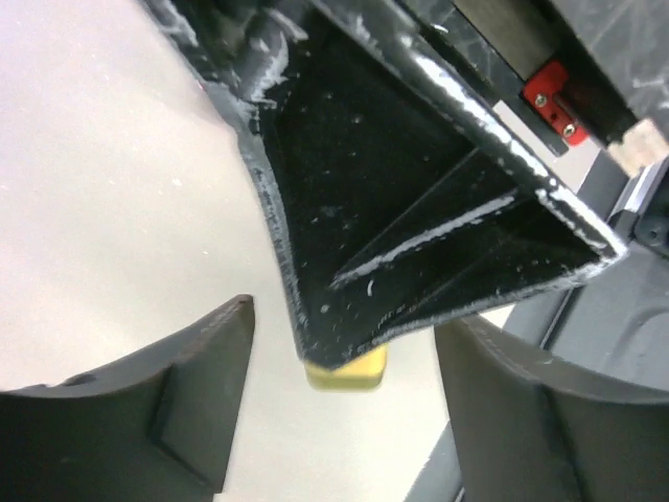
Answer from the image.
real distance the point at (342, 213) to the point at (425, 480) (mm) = 303
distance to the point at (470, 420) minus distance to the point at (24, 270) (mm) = -243
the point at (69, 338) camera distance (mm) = 336
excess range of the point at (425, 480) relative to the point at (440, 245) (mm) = 233
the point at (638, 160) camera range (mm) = 63
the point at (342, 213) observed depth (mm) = 80
